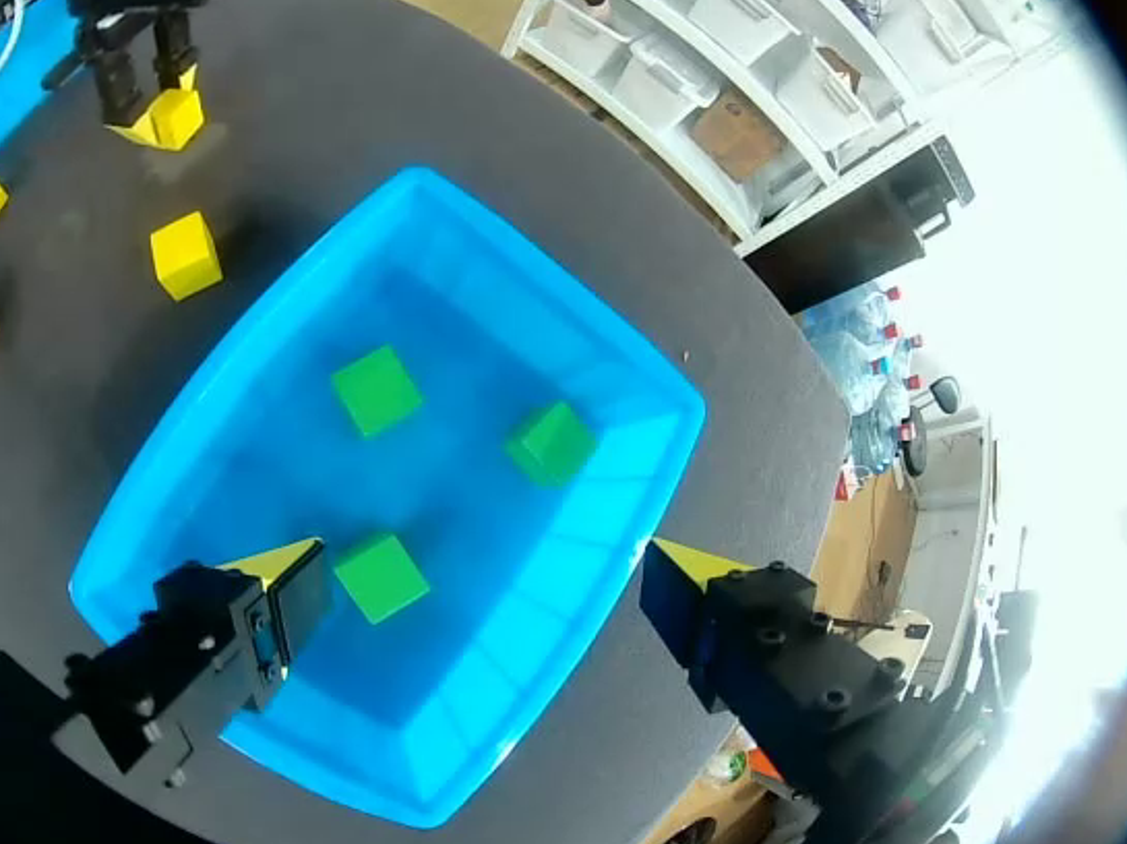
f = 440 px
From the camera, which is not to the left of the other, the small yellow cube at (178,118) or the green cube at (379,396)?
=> The green cube.
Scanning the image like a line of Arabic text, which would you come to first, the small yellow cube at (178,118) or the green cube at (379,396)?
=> The green cube.
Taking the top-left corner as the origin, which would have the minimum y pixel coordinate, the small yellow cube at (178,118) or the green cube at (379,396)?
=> The small yellow cube.
